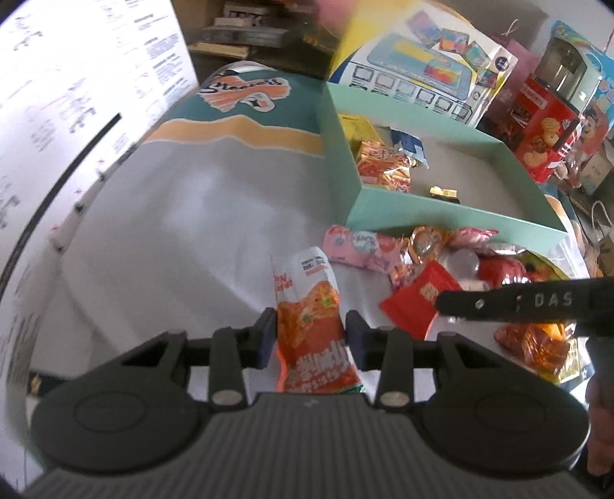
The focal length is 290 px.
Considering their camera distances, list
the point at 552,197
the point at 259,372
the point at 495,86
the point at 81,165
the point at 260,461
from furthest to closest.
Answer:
the point at 552,197 → the point at 495,86 → the point at 81,165 → the point at 259,372 → the point at 260,461

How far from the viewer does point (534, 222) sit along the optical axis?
39.1cm

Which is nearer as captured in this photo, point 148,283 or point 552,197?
point 148,283

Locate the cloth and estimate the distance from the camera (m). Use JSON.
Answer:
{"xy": [184, 215], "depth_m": 0.240}

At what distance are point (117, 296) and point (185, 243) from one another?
73 millimetres

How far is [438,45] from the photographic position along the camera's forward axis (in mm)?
366

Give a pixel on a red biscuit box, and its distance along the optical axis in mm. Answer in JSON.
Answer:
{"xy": [541, 127], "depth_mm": 439}

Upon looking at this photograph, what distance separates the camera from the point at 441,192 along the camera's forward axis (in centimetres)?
34.3

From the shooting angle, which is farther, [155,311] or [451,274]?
[451,274]

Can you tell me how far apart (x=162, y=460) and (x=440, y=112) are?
0.610 metres

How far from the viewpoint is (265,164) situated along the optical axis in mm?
310

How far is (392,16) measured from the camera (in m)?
0.338

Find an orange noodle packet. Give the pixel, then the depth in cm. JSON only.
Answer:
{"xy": [315, 330], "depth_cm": 13.5}

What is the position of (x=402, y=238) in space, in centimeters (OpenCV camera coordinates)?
(9.0, -0.8, 26.9)

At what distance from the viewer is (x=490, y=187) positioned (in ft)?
1.396

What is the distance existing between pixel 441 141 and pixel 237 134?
36.7 cm

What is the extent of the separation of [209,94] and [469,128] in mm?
465

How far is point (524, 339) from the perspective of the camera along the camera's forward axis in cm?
22.2

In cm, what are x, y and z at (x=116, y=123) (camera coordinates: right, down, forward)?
(-23.3, -14.8, 26.4)

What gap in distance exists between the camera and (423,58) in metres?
0.393
